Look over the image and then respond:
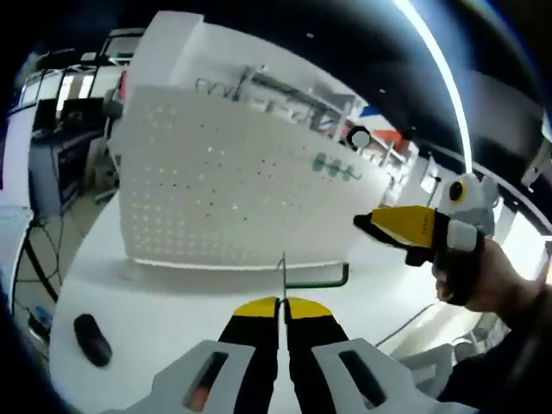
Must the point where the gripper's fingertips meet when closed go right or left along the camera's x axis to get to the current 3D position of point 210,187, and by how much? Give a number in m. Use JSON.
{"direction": "left", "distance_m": 0.124}

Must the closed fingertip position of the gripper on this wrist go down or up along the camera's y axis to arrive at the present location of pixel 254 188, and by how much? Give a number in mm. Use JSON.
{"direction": "up", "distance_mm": 95}

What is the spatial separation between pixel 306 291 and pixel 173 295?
33.5cm

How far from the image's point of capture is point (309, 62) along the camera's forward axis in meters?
2.34

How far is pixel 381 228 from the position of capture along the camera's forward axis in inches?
4.34

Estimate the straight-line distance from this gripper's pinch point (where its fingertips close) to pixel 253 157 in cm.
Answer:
25.6

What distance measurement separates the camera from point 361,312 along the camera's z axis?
43.4 centimetres

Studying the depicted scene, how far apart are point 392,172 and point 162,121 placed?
481.3 centimetres

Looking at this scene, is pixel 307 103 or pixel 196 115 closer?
pixel 196 115

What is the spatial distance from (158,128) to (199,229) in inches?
8.59

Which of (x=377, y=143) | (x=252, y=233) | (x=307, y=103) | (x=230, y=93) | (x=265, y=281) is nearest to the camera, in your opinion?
(x=252, y=233)

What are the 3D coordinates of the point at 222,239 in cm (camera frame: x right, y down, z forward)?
(-12.6, 6.3, 39.1)

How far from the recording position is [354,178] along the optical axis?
1.509 ft

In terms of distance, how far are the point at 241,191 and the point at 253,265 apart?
21.5 centimetres

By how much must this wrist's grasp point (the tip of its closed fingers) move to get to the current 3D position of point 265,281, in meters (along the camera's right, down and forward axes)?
(-0.033, 0.133, 0.326)

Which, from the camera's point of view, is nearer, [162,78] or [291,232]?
[291,232]

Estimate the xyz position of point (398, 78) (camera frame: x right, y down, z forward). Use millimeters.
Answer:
(1873, -2070, 1823)

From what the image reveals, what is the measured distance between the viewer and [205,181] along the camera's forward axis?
1.030 feet

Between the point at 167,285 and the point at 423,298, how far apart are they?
945mm

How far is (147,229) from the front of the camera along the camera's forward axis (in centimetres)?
30.5

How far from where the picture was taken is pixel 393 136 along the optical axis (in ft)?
12.29

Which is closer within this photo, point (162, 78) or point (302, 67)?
point (162, 78)

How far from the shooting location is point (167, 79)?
1610 millimetres

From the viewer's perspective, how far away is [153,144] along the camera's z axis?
240mm

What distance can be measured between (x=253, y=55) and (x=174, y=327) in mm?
3114

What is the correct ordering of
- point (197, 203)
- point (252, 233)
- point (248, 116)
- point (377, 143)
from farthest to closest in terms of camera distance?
point (377, 143)
point (252, 233)
point (197, 203)
point (248, 116)

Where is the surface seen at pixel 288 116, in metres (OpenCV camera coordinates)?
(0.121, -1.173, 2.084)
